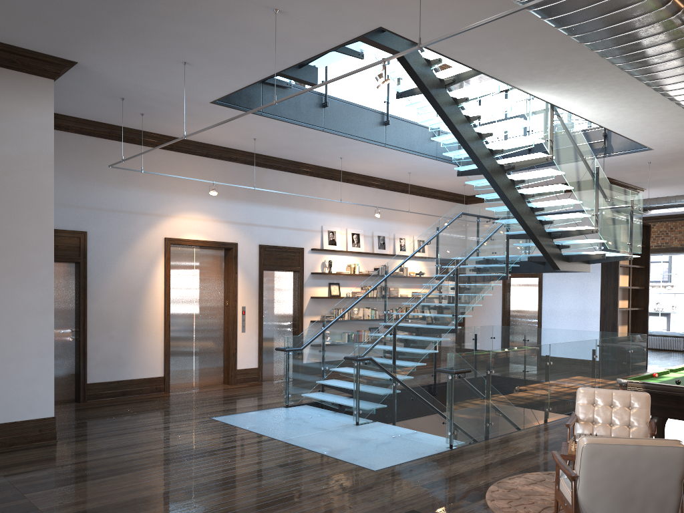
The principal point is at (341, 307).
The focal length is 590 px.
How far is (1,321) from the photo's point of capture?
6.53 meters

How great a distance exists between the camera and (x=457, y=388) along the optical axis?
6.86 m

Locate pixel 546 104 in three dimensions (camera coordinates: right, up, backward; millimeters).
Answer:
(2823, 2802, -8195)

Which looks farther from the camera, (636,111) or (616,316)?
(616,316)

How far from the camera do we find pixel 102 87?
7.67 meters

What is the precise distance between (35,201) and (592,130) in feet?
32.0

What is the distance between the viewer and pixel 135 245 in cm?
987

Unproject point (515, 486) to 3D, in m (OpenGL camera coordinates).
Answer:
(1.61, -1.66, -5.49)

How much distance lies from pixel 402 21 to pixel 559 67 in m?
2.22

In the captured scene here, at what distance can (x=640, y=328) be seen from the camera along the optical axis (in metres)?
14.5

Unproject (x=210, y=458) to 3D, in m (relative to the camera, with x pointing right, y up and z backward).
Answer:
(-1.40, -1.61, -6.32)

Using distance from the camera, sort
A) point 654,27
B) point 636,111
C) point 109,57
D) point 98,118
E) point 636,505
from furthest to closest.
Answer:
point 98,118
point 636,111
point 109,57
point 654,27
point 636,505

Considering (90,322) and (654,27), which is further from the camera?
(90,322)

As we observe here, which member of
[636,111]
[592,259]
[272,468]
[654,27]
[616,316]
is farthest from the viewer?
[616,316]

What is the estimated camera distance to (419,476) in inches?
227

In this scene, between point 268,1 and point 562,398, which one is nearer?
point 268,1

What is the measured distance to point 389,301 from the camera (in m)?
10.6

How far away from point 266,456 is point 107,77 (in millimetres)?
4976

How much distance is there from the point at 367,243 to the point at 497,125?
5.76 m

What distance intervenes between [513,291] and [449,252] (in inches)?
167

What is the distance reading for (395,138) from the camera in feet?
35.3

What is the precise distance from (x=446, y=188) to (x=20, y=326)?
10.6 meters

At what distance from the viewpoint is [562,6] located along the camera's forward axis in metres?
3.87
